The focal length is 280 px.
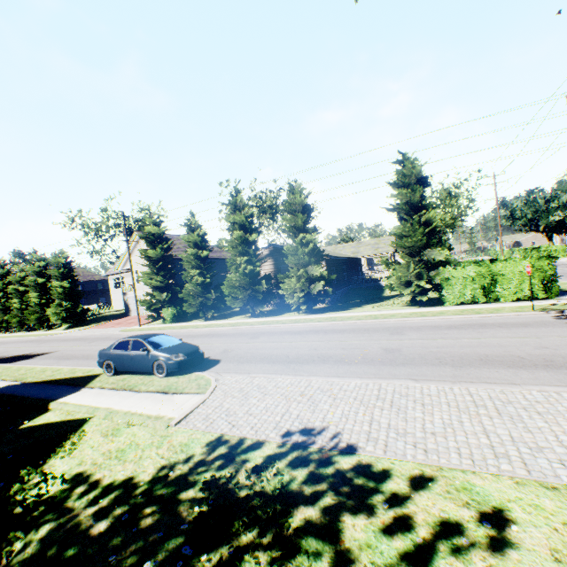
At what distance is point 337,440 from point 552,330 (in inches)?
423

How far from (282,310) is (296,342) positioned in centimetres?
1346

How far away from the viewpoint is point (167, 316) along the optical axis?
28.6 m

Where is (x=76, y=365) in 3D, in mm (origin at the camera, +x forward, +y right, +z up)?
(16031, -11698, -4634)

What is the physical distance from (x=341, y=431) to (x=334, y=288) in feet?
75.7

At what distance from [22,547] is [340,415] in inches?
236

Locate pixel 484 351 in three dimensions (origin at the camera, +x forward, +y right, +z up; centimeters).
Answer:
(974, 690, -233)

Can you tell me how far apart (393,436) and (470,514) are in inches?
74.6

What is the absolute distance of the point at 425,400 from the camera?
6828mm

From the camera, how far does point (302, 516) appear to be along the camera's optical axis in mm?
4156

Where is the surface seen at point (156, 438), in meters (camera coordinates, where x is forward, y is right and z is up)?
(6.91, -3.10, -3.77)

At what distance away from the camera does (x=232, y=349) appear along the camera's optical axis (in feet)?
48.7

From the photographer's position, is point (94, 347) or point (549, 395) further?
point (94, 347)

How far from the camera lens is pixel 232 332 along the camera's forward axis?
19.8m

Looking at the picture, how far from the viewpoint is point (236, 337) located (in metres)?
18.0

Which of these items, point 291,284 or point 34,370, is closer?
point 34,370

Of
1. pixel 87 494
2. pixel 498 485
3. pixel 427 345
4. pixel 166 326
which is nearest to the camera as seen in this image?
pixel 498 485

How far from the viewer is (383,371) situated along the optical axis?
360 inches

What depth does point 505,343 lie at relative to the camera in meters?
10.3

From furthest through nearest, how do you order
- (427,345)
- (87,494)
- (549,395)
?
(427,345) > (549,395) > (87,494)

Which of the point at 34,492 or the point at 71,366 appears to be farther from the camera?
the point at 71,366

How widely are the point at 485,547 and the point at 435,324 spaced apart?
12.3 metres

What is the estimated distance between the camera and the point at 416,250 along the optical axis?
19391 mm
